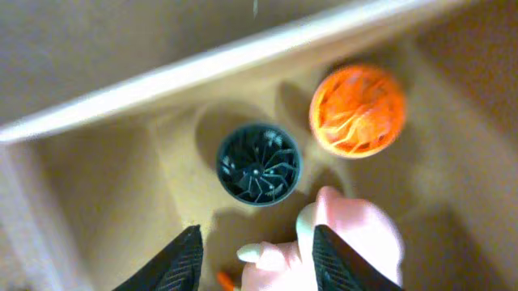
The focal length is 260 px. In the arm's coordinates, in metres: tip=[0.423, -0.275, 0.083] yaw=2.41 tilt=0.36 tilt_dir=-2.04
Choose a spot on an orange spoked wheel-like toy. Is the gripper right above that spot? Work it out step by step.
Orange spoked wheel-like toy: at (358, 106)
Spot straight below the gripper: (268, 189)
Error right in the image ≈ 0.050 m
Error up in the image ≈ 0.050 m
Image right, in the arm's axes = (cos(yaw), sin(yaw)) = (cos(2.41), sin(2.41)) = (-0.744, 0.668)
Image up, in the arm's axes = (-sin(yaw), cos(yaw)) = (-0.668, -0.744)
Move = error right * image right + error up * image up = 0.050 * (-0.744, 0.668) + 0.050 * (-0.668, -0.744) = (-0.071, -0.004) m
Target = tip + move = (0.423, -0.275) + (-0.071, -0.004) = (0.352, -0.279) m
Distance to move = sqrt((-0.071)^2 + (-0.004)^2) = 0.071 m
Lined up (within 0.02 m)? 0.071 >= 0.02, so no
